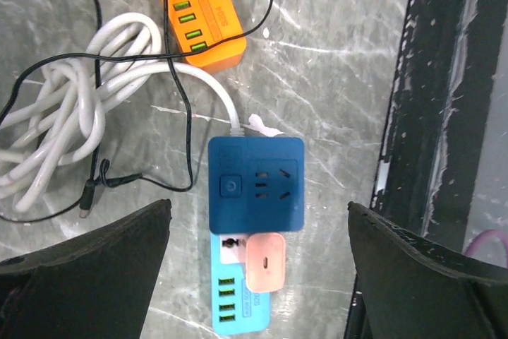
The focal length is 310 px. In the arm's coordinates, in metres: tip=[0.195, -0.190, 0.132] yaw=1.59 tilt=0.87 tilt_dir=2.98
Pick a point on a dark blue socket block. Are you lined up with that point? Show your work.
Dark blue socket block: at (256, 185)
Going straight down, the gripper lands at: (248, 198)
Error right in the picture: about 0.004 m
Error up in the picture: about 0.007 m
Picture right, in the arm's axes = (cos(yaw), sin(yaw)) = (cos(1.59), sin(1.59)) = (-0.019, 1.000)
Picture up, in the arm's axes = (-sin(yaw), cos(yaw)) = (-1.000, -0.019)
Move = error right * picture right + error up * picture up = 0.004 * (-0.019, 1.000) + 0.007 * (-1.000, -0.019) = (-0.007, 0.004) m
Goal = tip + move = (0.195, -0.190) + (-0.007, 0.004) = (0.188, -0.186) m
Length of the move = sqrt((-0.007)^2 + 0.004^2) = 0.008 m
Lined up (within 0.02 m)? 0.008 < 0.02, so yes
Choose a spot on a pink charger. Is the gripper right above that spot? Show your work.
Pink charger: at (265, 262)
Going straight down, the gripper lands at: (248, 198)
Error right in the picture: about 0.014 m
Error up in the picture: about -0.048 m
Picture right, in the arm's axes = (cos(yaw), sin(yaw)) = (cos(1.59), sin(1.59)) = (-0.019, 1.000)
Picture up, in the arm's axes = (-sin(yaw), cos(yaw)) = (-1.000, -0.019)
Move = error right * picture right + error up * picture up = 0.014 * (-0.019, 1.000) + (-0.048) * (-1.000, -0.019) = (0.048, 0.015) m
Goal = tip + move = (0.195, -0.190) + (0.048, 0.015) = (0.243, -0.175) m
Length of the move = sqrt(0.048^2 + 0.015^2) = 0.050 m
Lined up (within 0.02 m)? 0.050 >= 0.02, so no
